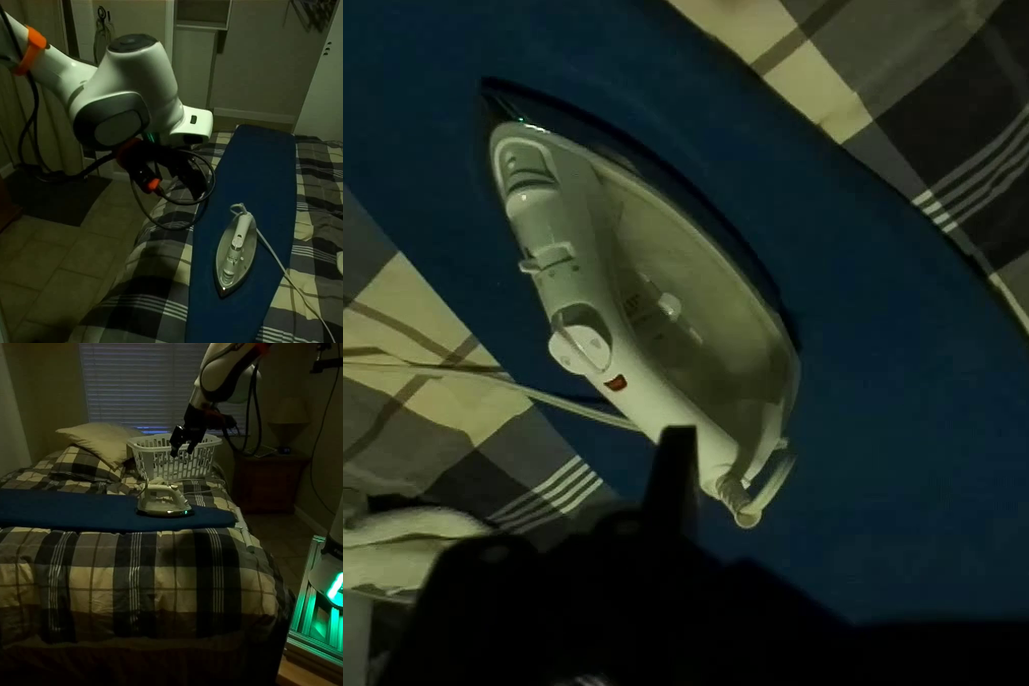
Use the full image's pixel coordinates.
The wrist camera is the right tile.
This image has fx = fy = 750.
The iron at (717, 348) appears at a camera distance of 46.0 centimeters.
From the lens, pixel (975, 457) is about 60.1 centimeters away.
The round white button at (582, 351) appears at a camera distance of 36.5 centimeters.
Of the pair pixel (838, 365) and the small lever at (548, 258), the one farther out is pixel (838, 365).
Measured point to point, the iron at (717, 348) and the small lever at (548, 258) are 12.8 centimeters apart.
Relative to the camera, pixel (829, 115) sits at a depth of 43.8 centimeters.
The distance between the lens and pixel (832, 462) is 60.8 centimeters.
